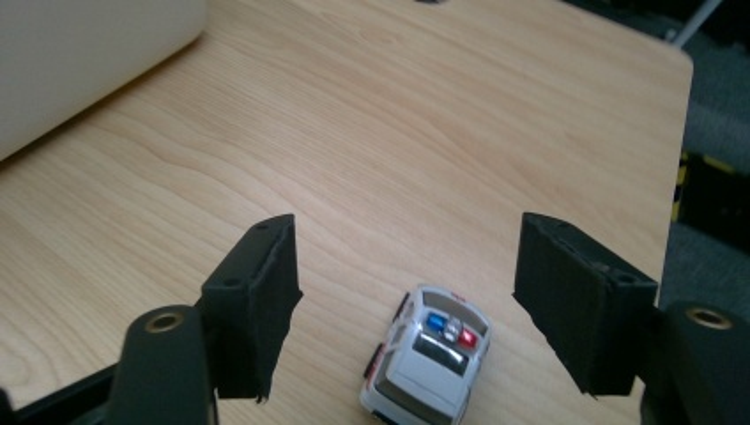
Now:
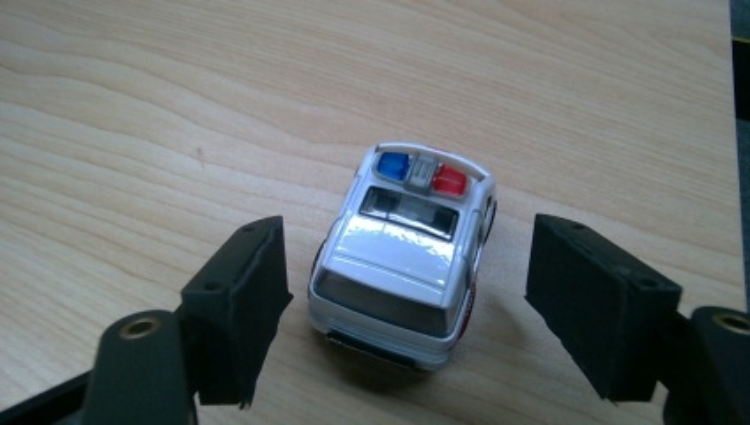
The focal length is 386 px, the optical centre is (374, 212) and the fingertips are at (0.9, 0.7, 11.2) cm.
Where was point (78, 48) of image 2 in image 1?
[208, 147]
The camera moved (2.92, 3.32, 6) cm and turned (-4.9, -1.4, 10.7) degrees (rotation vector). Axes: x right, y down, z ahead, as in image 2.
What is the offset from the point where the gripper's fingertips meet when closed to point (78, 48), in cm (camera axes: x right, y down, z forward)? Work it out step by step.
In image 1: (208, 147)
Lens distortion: small
With the camera's turn undone = (208, 147) rotated by (4.9, 1.4, -10.7) degrees = (204, 145)
Parallax in x = 204 − 78 = 126 px
Pixels from centre = 204 − 374 = -170 px
Depth = (focal length × move right − pixels from centre × move ahead) / parallax = (386 × 2.92 − (-170) × 6) / 126 = (1127.12 − (-1020)) / 126 = 2147.12 / 126 = 17.0 cm
Right of the camera = (x − centre x) × depth / focal length = (78 − 374) × 17.0 / 386 = -13.0 cm
Down from the camera = (y − centre y) × depth / focal length = (48 − 212) × 17.0 / 386 = -7.2 cm
Offset = (right, down, depth) − fingertips = (-13.0, -7.2, 17.0) − (0.9, 0.7, 11.2) = (-13.9, -7.9, 5.8) cm
Is that point where the fingertips would close? no
